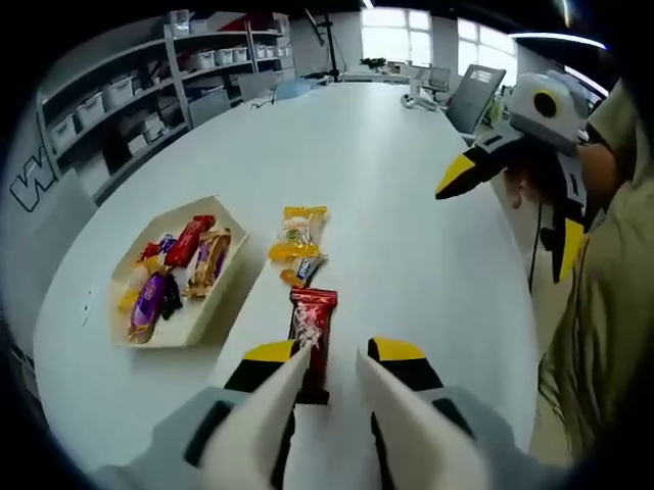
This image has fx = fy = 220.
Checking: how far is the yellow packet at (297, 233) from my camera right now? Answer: 20.0 centimeters.
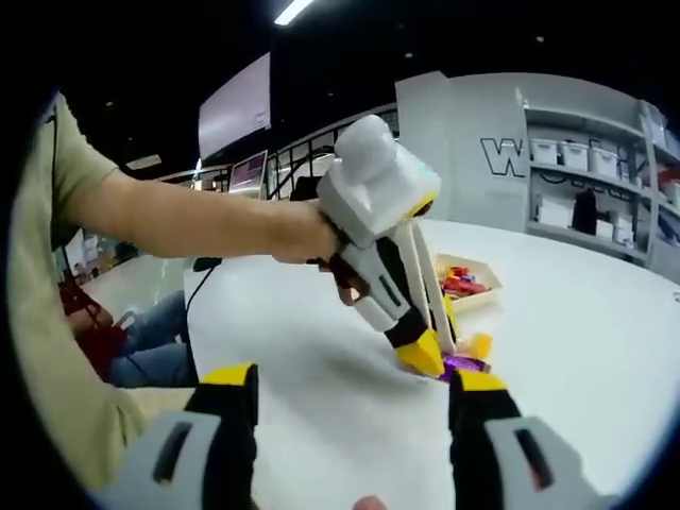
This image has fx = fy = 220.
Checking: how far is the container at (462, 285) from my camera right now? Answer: 33.0 centimeters.
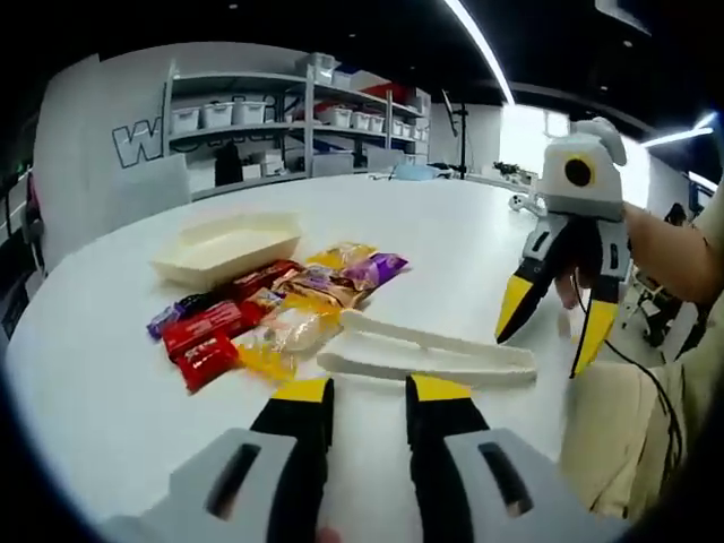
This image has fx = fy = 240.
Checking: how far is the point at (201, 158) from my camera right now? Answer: 182.0 centimeters.
